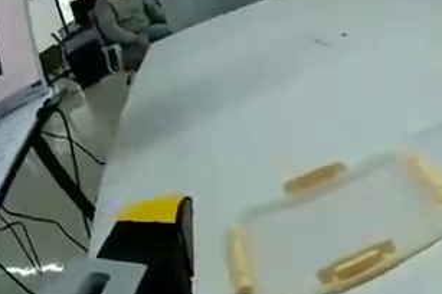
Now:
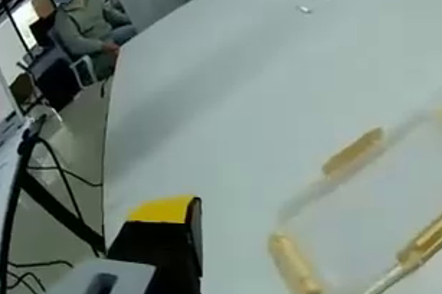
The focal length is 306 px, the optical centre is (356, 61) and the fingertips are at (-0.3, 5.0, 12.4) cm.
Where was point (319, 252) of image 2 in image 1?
[262, 255]
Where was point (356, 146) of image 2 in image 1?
[316, 174]
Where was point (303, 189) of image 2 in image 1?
[265, 200]
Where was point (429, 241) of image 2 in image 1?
[350, 270]
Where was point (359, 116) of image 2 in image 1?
[333, 148]
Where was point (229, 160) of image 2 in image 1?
[217, 164]
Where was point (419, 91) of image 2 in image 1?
[398, 132]
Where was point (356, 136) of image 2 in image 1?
[320, 164]
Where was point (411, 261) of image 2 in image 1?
[333, 284]
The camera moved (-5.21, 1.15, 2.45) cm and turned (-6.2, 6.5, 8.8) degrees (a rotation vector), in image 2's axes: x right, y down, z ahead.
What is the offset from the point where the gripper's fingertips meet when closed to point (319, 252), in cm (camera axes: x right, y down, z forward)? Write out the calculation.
Same point in image 1: (262, 255)
Lens distortion: too large to triangulate
Depth by eye ≈ 20.2 cm
Right of the camera ≈ -2.9 cm
Down from the camera ≈ 14.7 cm
From the fingertips = (right, down, depth) - fingertips = (-2.9, 14.7, 20.2) - (-0.3, 5.0, 12.4) = (-2.6, 9.7, 7.8) cm
Would the fingertips close on that exact spot? no
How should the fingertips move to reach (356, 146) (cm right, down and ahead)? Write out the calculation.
Same point in image 1: (316, 174)
Lens distortion: small
With the camera's turn undone = (316, 174) rotated by (6.2, -6.5, -8.8) degrees = (297, 147)
Parallax in x = 297 - 356 = -59 px
Pixels from centre = 297 - 356 = -59 px
Depth = (focal length · move right - pixels from centre · move ahead) / parallax = (306 · (-5.21) - (-59) · 2.45) / (-59) = (-1594.26 - (-144.55)) / (-59) = -1449.71 / (-59) = 24.6 cm
Right of the camera = (x - centre x) · depth / focal length = (356 - 356) · 24.6 / 306 = 0.0 cm
Down from the camera = (y - centre y) · depth / focal length = (146 - 61) · 24.6 / 306 = 6.8 cm
From the fingertips = (right, down, depth) - fingertips = (0.0, 6.8, 24.6) - (-0.3, 5.0, 12.4) = (0.3, 1.8, 12.2) cm
Would the fingertips close on that exact spot? no
